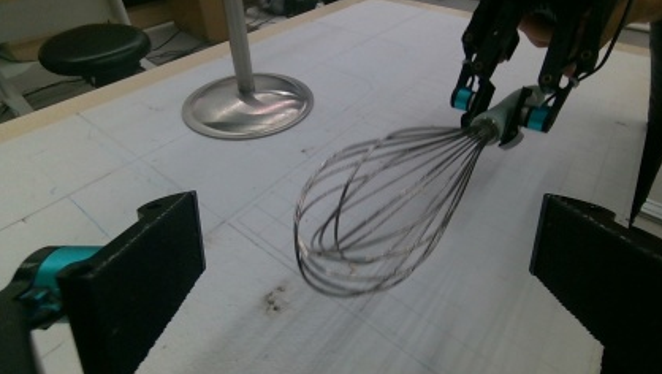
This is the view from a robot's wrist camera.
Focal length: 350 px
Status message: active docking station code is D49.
What's the distance from my viewpoint to pixel (x=295, y=143) (cm)?
=> 34.2
depth from camera for the whisk located at (x=377, y=214)
In cm, please.
=> 27.3
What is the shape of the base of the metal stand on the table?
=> The base of the metal stand is round and flat, like a disc.
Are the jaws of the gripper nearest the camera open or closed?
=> The jaws of the nearest gripper are open.
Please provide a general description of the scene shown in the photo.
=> The photo shows a white work surface with faint lines and marks on it, above which a wire whisk is held by a black mechanical gripper with teal parts. Two black gripper jaws appear at the left and right edges of the view. A metal stand with a pole is on the surface farther back, and a dark-topped stool is visible in the background.
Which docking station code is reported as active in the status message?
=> The active docking station code is D49.
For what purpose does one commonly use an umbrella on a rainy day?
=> One commonly uses an umbrella to stay dry in the rain.
